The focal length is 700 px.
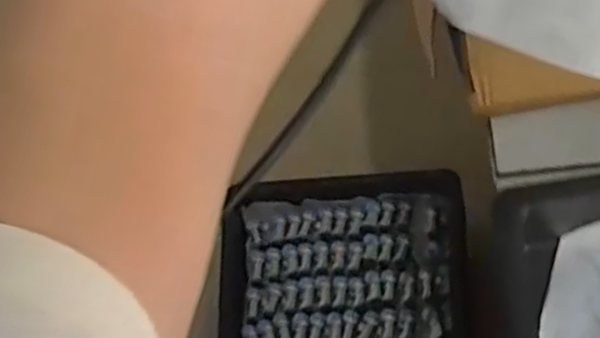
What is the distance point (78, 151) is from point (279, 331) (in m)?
1.01

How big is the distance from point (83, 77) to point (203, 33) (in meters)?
0.03

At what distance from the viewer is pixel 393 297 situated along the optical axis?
114.6 cm

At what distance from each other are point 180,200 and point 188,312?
38mm

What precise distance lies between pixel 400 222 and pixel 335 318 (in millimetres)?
196

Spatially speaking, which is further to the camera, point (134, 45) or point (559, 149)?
point (559, 149)

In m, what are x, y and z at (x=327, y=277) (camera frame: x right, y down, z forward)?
(0.047, 0.182, 1.189)

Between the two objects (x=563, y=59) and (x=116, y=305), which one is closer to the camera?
(x=116, y=305)

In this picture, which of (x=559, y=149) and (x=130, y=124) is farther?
(x=559, y=149)

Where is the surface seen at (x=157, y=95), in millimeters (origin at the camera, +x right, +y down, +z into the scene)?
(-35, -18, 198)

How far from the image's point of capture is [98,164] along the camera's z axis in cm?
19.5

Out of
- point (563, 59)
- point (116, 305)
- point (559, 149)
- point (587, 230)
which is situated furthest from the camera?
point (559, 149)

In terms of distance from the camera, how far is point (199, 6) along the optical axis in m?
0.20

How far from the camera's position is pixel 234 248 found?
122.0 centimetres

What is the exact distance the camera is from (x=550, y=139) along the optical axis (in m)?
0.70

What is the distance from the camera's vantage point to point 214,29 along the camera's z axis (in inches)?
7.98

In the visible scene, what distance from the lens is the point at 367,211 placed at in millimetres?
1216

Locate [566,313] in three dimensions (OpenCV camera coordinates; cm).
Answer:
(20.9, 11.3, 52.1)

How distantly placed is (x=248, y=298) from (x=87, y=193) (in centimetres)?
103.2

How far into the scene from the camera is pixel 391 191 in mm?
1214

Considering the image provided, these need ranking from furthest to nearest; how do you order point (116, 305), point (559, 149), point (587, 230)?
point (559, 149)
point (587, 230)
point (116, 305)

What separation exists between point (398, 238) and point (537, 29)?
0.89m

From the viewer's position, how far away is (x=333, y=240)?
1.21m
